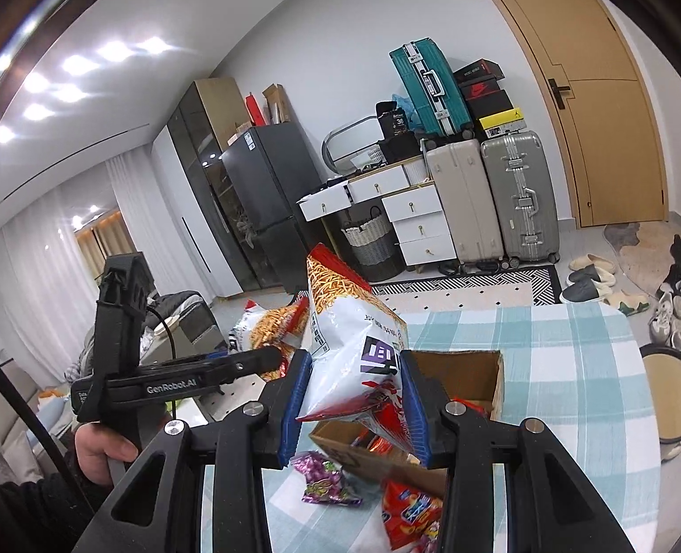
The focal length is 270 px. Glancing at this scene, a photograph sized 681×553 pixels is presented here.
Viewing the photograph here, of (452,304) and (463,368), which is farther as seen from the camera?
(452,304)

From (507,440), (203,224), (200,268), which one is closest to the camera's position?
(507,440)

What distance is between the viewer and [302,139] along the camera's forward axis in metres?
2.13

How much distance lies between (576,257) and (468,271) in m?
0.71

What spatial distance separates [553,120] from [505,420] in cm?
193.1

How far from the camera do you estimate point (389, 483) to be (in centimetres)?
20.1

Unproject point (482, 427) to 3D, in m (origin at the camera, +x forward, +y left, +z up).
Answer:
(0.062, -0.041, -0.043)

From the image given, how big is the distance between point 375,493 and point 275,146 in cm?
218.7

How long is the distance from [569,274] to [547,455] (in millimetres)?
1481

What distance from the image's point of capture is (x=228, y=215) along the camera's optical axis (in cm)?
252.9

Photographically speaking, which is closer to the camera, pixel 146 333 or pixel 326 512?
pixel 326 512

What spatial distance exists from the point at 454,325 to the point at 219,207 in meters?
2.63

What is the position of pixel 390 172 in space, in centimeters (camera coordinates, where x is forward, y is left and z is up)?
(152.3, -29.2, 62.9)

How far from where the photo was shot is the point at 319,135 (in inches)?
81.22

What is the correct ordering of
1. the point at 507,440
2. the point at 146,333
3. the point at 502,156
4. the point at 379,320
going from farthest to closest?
the point at 146,333 → the point at 502,156 → the point at 379,320 → the point at 507,440

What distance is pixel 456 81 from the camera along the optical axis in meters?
1.17

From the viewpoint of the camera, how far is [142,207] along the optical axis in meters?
2.73

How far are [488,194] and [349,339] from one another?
148.7 cm

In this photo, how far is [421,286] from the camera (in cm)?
164.6

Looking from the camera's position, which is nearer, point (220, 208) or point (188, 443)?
point (188, 443)

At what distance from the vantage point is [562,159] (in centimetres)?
124.1

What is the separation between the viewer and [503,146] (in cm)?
108.2

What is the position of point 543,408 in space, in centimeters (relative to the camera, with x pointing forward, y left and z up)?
(24.6, -26.2, -16.8)
